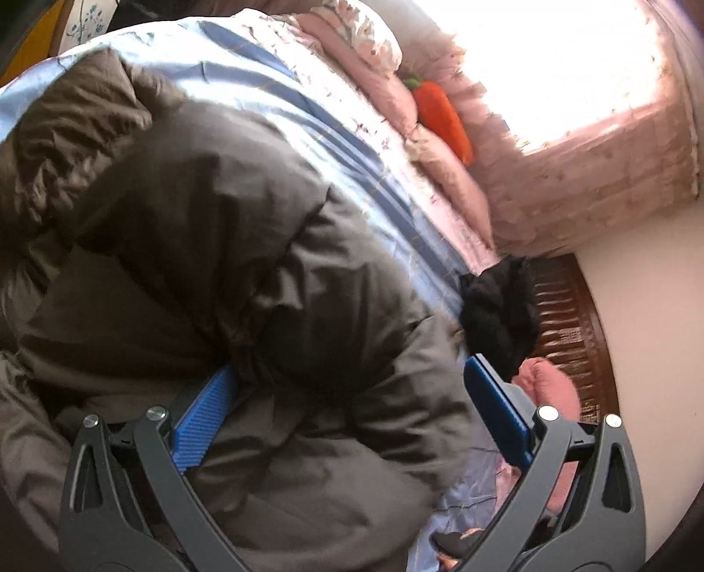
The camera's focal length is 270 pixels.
Question: Locate a black garment and estimate the distance from the camera (mm).
Answer: 502,307, 639mm

Question: Locate a pink pillow and estimate the distance from the camera (mm).
Answer: 550,387, 813mm

Question: Tell me the distance between the camera and the wooden headboard.
Answer: 1228mm.

Question: Find the blue striped bed sheet and give the pixel.
Answer: 335,127

Question: What is the true 3D distance from the spot at 499,231 to the spot at 186,440?
Answer: 1891mm.

Question: how far is the spot at 574,280 from the spot at 477,173 in real life
Answer: 1024mm.

